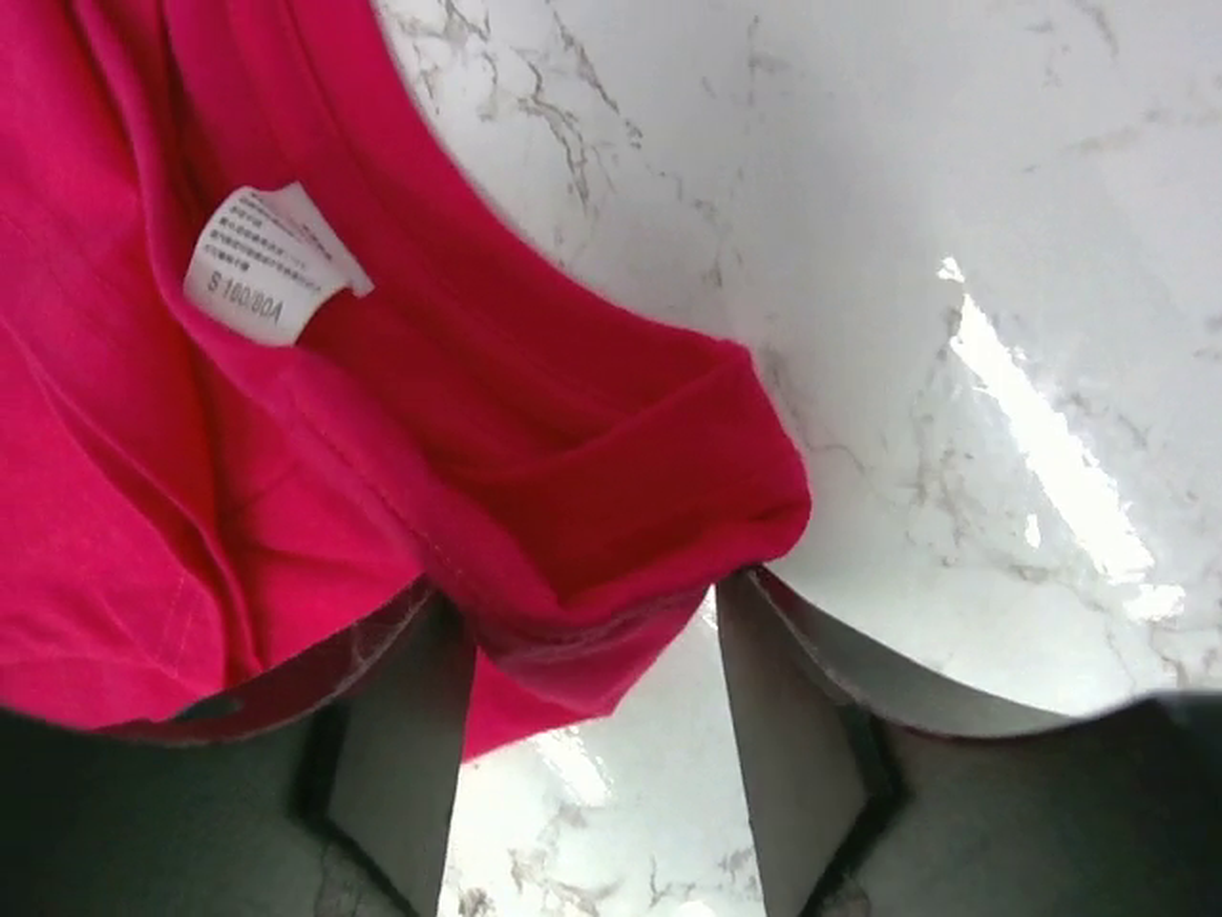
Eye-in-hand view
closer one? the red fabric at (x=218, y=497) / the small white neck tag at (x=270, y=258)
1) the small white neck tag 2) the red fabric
1
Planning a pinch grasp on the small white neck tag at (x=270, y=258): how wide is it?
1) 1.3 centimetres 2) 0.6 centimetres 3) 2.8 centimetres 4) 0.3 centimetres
3
